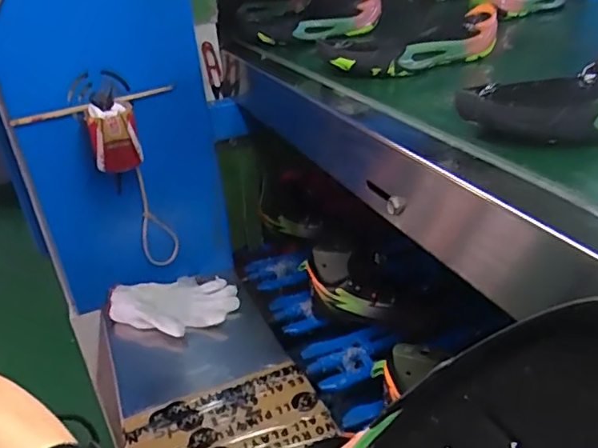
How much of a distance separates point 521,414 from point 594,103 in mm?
329

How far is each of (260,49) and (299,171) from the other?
31.1cm

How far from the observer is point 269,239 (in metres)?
1.102

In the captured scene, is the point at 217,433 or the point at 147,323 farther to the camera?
the point at 147,323

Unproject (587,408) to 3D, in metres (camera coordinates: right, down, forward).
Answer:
(0.089, 0.057, 0.170)

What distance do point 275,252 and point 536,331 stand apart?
93.0 cm

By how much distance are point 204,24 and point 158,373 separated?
1.825ft

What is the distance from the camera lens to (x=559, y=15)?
0.977 metres

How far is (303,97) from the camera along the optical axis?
61.0 cm

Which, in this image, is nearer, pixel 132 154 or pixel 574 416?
pixel 574 416

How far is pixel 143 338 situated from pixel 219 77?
1.426 ft

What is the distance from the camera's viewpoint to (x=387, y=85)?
0.654 meters

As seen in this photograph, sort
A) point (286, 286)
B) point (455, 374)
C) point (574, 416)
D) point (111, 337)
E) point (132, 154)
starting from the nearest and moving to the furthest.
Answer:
point (574, 416)
point (455, 374)
point (132, 154)
point (111, 337)
point (286, 286)

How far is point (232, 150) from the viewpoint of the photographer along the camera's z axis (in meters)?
0.938

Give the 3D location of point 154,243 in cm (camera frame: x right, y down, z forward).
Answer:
(-24.3, 3.3, 93.9)

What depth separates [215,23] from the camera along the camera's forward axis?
0.860 meters

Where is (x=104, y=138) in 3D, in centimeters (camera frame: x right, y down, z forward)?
(-26.8, -11.8, 77.0)

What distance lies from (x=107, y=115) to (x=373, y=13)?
1.432 ft

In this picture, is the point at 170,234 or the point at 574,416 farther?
the point at 170,234

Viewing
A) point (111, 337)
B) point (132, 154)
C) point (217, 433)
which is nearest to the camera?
point (217, 433)

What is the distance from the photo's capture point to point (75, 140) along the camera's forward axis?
33.17 inches

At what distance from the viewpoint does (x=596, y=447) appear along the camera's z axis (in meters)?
0.162

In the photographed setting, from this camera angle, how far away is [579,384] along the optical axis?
17.3 cm
